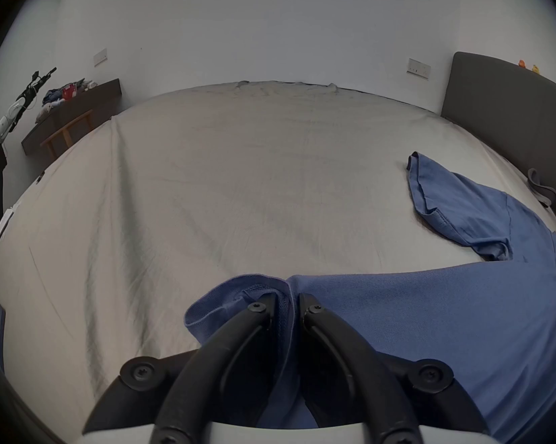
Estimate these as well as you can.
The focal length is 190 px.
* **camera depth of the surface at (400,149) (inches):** 11.2
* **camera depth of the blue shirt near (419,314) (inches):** 4.1
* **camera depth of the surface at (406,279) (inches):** 4.8
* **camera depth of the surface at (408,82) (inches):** 30.7
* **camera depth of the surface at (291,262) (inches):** 5.3
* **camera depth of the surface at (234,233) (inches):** 6.0
